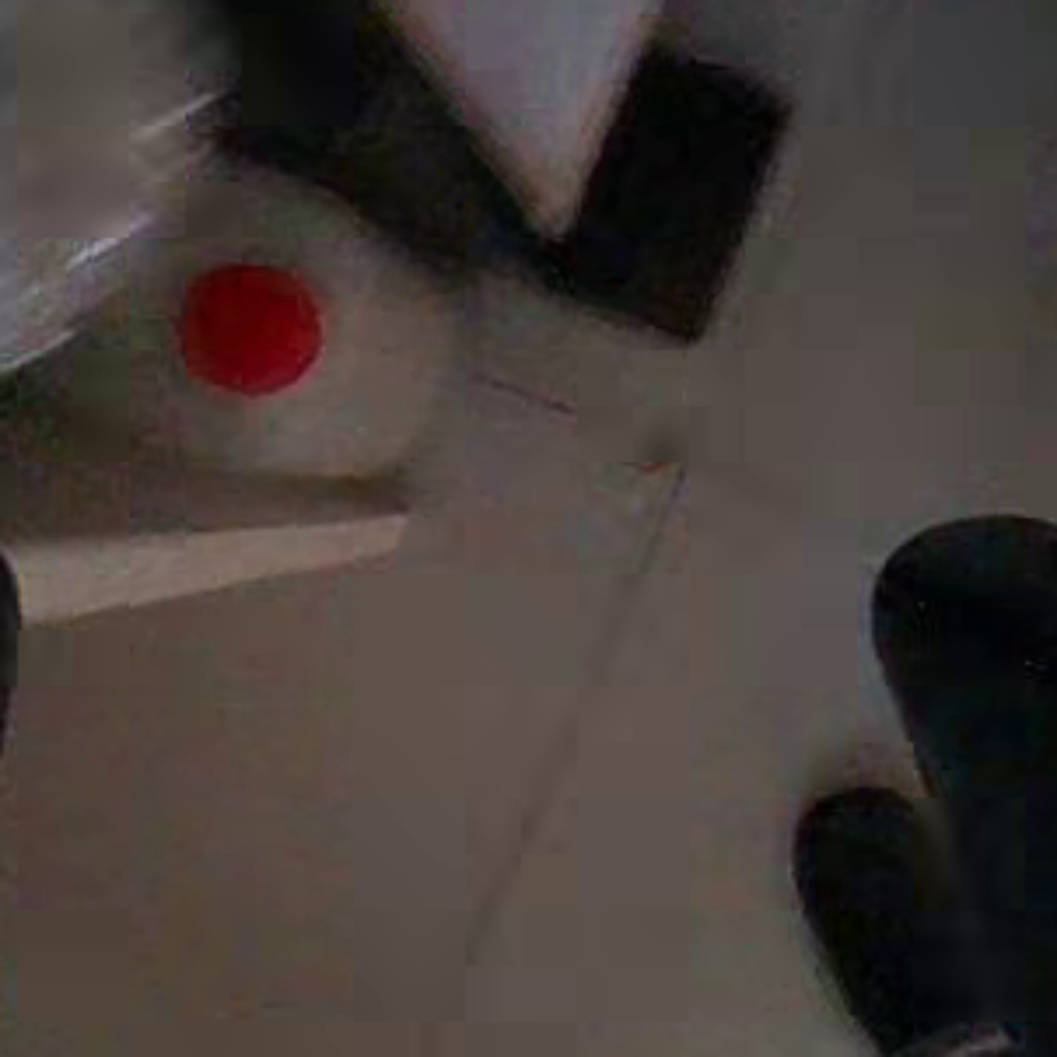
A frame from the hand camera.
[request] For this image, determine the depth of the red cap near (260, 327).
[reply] That's 50.4 centimeters.
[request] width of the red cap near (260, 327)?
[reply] Maybe 5.1 centimeters.
